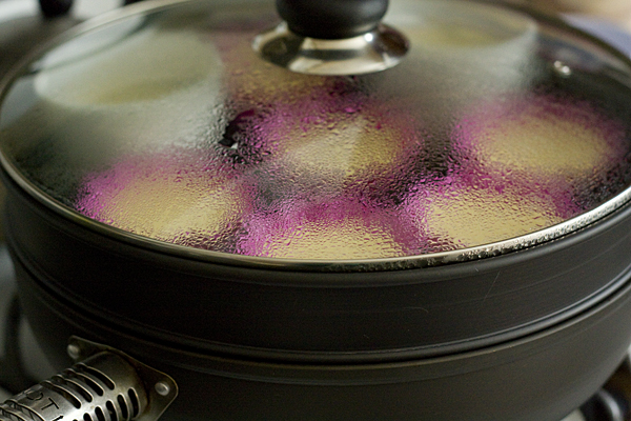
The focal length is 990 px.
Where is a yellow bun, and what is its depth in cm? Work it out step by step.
Location: (171, 205)
Edges: (98, 211), (245, 204)
Span in pixels = √((245 − 98)² + (211 − 204)²) = 147 px
True span ≈ 6.2 cm
Depth = focal length × true span / span in pixels = 990 × 6.2 / 147 = 41.8 cm
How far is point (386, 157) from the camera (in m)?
0.438
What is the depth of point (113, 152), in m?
0.447
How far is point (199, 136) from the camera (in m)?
0.453
